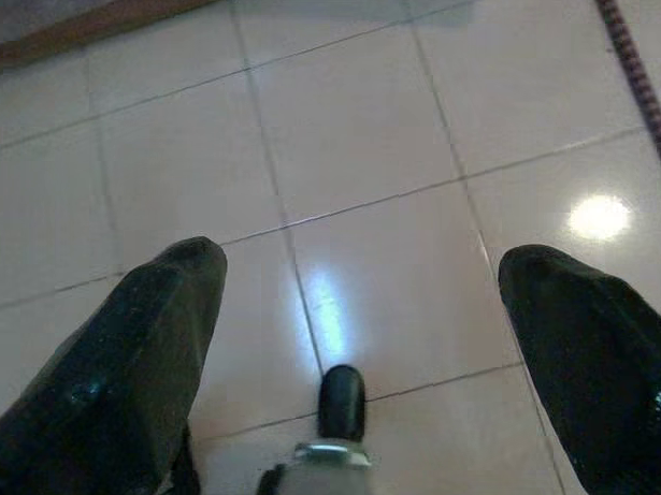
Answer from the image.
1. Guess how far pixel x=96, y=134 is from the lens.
801 millimetres.
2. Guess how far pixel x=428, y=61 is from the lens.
730 millimetres.
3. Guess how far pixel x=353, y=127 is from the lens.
725 millimetres.
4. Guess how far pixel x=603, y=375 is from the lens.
67 millimetres.
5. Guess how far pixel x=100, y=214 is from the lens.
765 millimetres.
